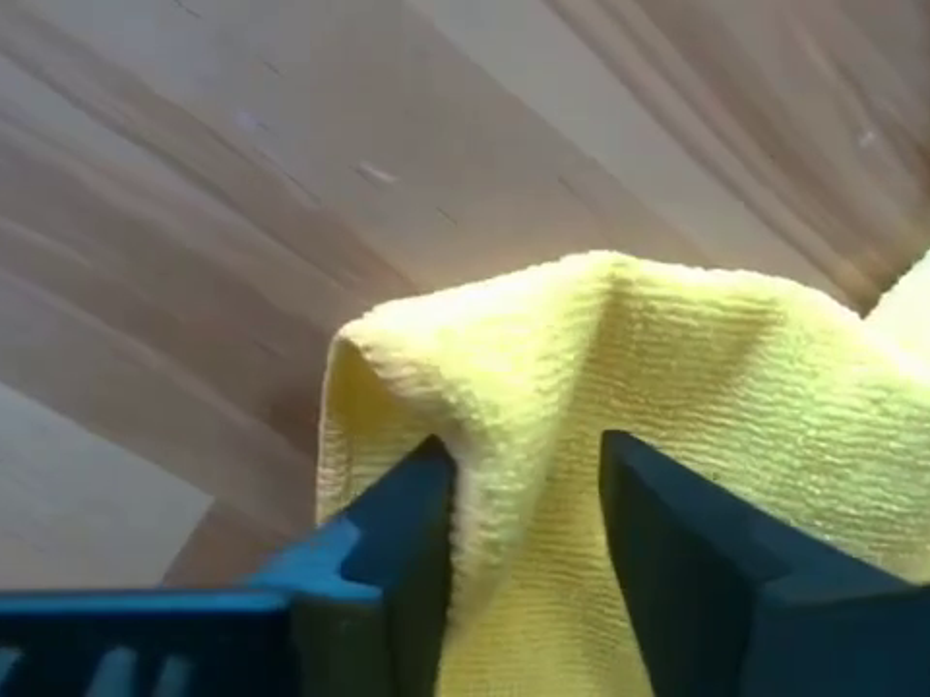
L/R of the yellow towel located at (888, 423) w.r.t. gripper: right
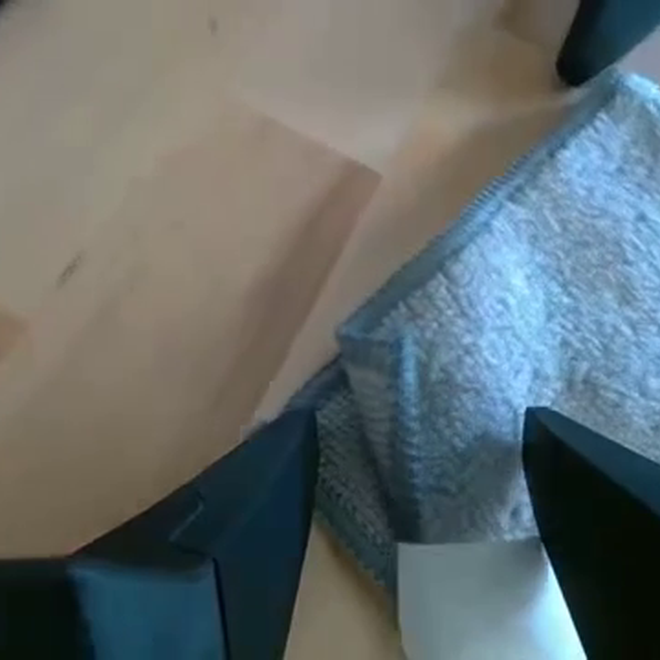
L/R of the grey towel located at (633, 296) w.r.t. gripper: right
